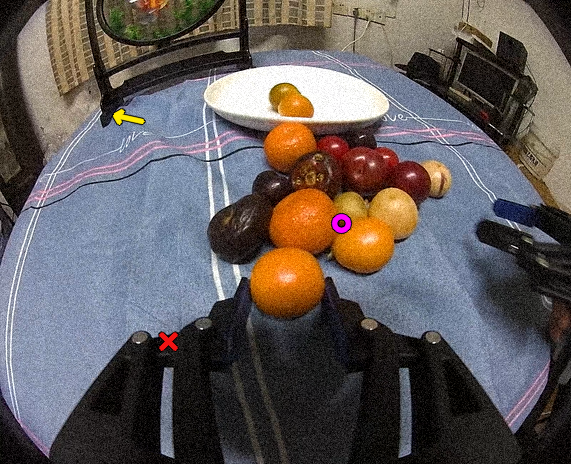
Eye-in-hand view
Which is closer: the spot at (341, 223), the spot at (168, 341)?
The spot at (168, 341).
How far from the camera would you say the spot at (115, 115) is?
12.6 inches.
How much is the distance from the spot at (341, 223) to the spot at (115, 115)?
19.7 inches.
